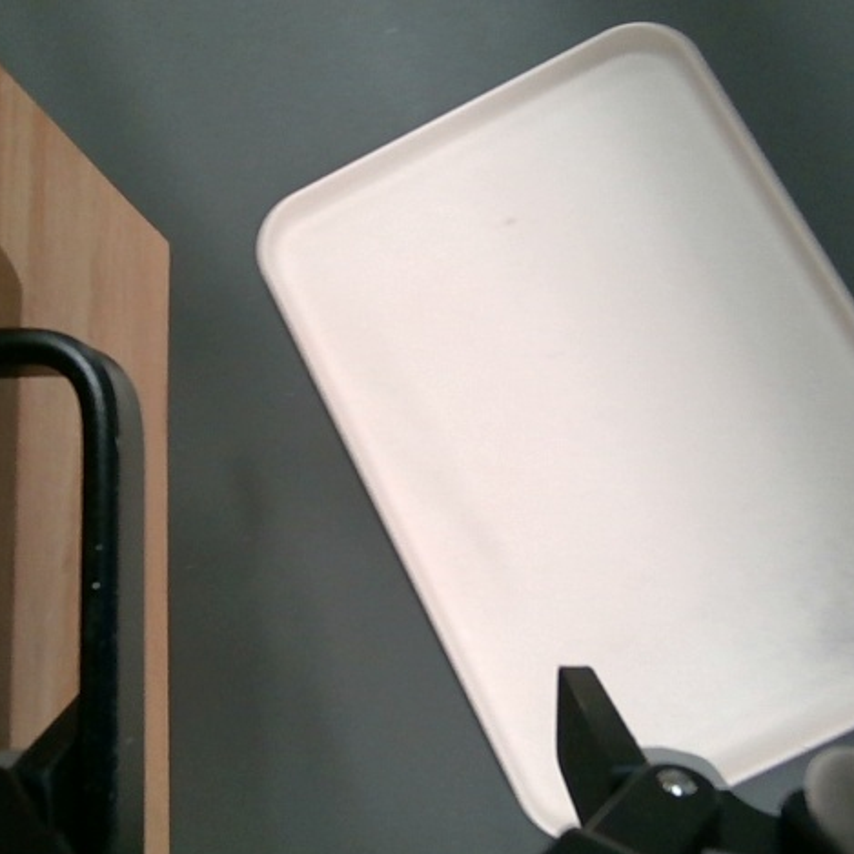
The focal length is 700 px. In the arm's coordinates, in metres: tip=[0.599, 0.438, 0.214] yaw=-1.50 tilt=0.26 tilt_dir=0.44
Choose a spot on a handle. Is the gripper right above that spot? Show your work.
Handle: at (108, 547)
Going straight down, the gripper lands at: (411, 583)
Error right in the picture ≈ -0.033 m
Error up in the picture ≈ 0.030 m
Picture right, in the arm's axes = (cos(yaw), sin(yaw)) = (cos(-1.50), sin(-1.50)) = (0.071, -0.997)
Picture up, in the arm's axes = (-sin(yaw), cos(yaw)) = (0.997, 0.071)
Move = error right × picture right + error up × picture up = -0.033 × (0.071, -0.997) + 0.030 × (0.997, 0.071) = (0.028, 0.035) m
Target = tip + move = (0.599, 0.438) + (0.028, 0.035) = (0.627, 0.473) m
Length of the move = √(0.028² + 0.035²) = 0.045 m
Lined up (within 0.02 m)? 0.045 ≥ 0.02, so no
